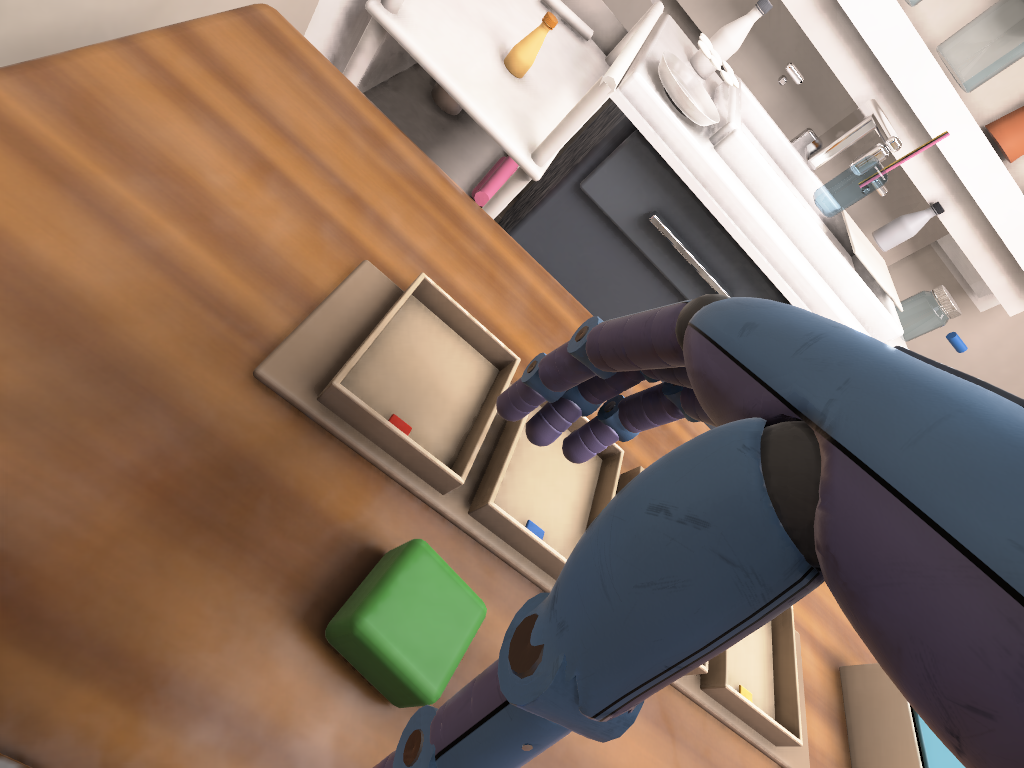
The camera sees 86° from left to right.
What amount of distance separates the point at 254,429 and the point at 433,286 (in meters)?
0.122

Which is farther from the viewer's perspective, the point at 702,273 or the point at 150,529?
the point at 702,273

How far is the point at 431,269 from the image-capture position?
338 millimetres

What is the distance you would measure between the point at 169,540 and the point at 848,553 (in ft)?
0.672

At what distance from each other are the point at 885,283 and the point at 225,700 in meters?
1.496

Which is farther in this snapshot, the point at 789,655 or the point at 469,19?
the point at 469,19

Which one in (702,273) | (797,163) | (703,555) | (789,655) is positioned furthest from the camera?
(797,163)

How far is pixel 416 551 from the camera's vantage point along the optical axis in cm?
21.5

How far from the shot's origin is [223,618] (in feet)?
0.624

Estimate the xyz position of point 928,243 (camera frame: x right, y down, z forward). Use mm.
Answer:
(1256, -424, 1649)

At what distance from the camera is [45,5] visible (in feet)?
1.131

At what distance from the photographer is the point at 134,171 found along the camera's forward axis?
9.54 inches

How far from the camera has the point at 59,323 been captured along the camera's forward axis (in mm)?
198

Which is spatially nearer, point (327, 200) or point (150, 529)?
point (150, 529)

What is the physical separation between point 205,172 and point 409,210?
11.9 cm

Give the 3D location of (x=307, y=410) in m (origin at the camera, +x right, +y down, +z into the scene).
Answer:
(-0.090, 0.012, 0.240)

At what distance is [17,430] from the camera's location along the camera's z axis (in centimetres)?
17.7

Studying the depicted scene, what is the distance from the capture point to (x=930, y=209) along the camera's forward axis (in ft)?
4.743

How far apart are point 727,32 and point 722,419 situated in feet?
4.568

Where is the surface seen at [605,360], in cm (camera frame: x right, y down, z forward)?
(2.9, -0.7, 17.1)

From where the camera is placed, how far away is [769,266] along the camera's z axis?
42.28 inches

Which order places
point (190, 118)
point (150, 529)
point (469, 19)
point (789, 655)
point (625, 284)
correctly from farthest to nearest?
1. point (625, 284)
2. point (469, 19)
3. point (789, 655)
4. point (190, 118)
5. point (150, 529)

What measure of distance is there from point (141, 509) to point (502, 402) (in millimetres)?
133
